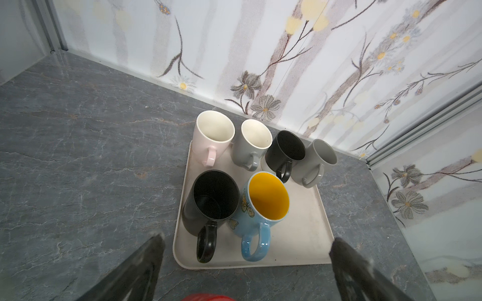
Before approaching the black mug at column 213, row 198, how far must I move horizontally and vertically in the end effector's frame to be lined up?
2.5 in to the left / 5.9 in down
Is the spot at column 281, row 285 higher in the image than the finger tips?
no
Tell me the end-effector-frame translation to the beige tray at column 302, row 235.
5.3 in to the right / 10.3 in down / 8.0 in forward
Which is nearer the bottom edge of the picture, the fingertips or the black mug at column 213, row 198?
the fingertips
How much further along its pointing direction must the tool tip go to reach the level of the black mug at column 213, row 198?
7.9 in
